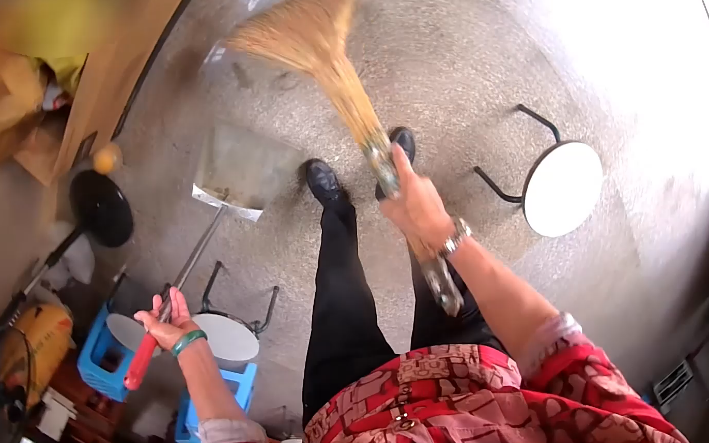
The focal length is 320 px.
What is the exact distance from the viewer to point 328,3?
563 mm

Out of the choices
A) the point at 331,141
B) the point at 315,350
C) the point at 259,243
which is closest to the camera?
the point at 315,350

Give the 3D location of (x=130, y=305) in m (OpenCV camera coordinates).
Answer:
(-1.095, 0.419, 1.246)

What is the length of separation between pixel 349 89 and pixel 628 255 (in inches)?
67.01

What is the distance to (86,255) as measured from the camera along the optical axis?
3.414ft

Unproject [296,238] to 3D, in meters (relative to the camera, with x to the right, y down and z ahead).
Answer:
(-0.205, 0.062, 1.117)

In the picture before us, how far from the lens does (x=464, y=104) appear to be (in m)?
0.866

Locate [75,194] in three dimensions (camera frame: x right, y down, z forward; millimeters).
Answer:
(-1181, -117, 967)

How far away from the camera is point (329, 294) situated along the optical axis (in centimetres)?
61.2

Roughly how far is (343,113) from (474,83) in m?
0.562

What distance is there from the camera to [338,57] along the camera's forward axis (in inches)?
19.85

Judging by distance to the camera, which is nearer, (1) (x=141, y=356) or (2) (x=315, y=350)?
(1) (x=141, y=356)

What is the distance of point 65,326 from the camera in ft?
3.389

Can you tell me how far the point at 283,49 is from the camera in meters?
0.534

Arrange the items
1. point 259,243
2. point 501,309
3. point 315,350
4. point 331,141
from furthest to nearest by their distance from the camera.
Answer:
point 259,243 > point 331,141 > point 315,350 > point 501,309

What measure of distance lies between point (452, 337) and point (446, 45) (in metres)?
0.743

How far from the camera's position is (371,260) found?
117.2cm

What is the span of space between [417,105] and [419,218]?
58.8cm

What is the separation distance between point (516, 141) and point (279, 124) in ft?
2.472

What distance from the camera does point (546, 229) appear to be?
2.593 feet

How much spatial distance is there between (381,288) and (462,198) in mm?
485

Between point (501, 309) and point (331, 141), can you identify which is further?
point (331, 141)
